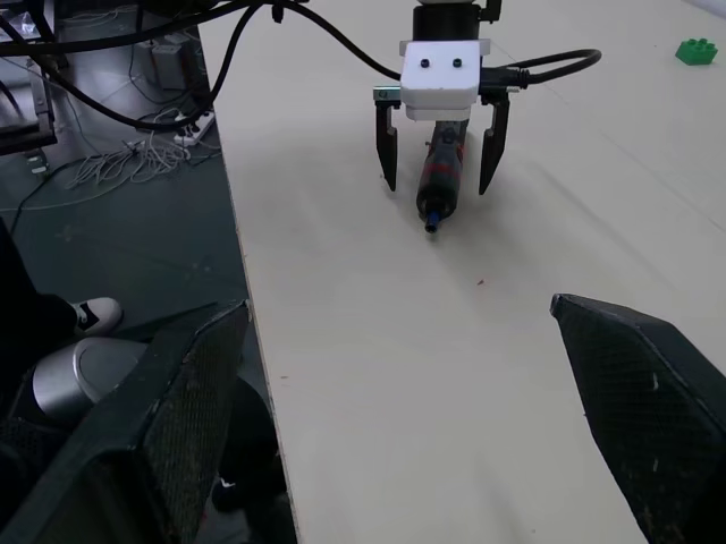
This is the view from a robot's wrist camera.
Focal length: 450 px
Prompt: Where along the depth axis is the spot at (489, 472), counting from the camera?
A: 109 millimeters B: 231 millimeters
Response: B

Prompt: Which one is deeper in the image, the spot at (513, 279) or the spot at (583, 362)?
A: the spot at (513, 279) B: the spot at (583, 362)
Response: A

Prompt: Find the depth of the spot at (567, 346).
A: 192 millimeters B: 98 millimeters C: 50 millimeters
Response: B

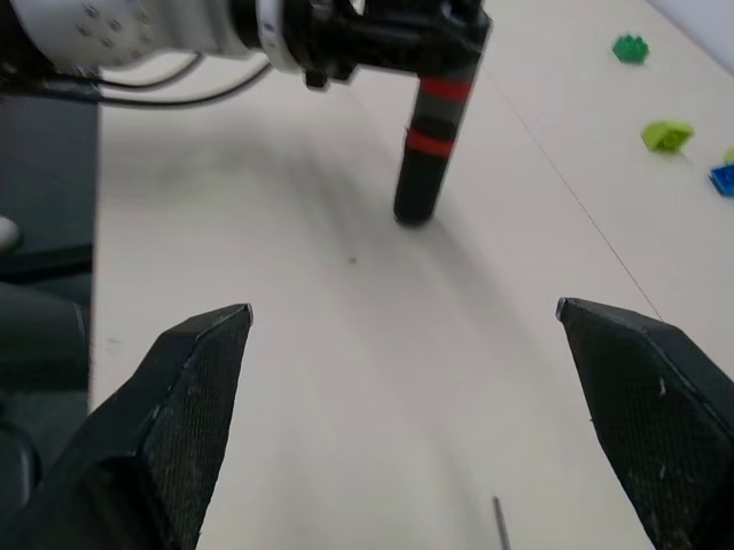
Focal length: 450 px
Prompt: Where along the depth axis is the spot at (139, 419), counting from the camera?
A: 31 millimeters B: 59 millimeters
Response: B

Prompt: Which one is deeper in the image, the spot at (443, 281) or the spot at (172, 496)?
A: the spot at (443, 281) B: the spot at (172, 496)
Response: A

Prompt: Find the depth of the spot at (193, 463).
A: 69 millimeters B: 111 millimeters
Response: A

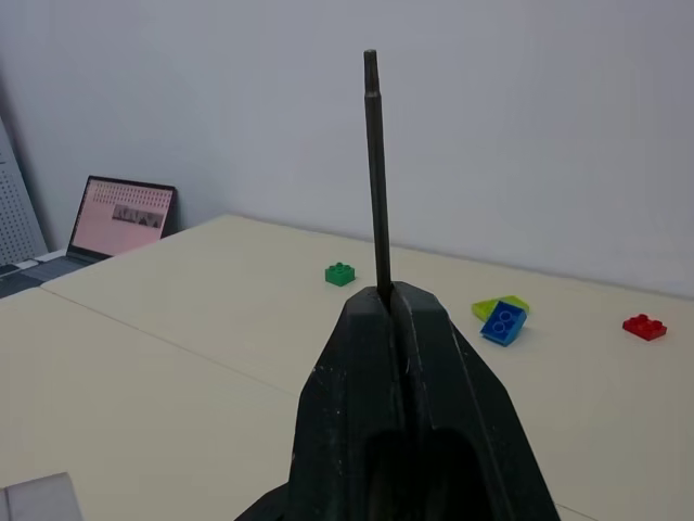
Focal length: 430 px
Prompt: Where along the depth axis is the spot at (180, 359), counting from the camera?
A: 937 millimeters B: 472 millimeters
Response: B

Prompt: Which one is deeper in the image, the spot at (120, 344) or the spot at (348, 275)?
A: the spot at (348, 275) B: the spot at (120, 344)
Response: A

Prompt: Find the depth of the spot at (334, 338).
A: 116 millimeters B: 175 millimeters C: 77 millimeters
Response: C

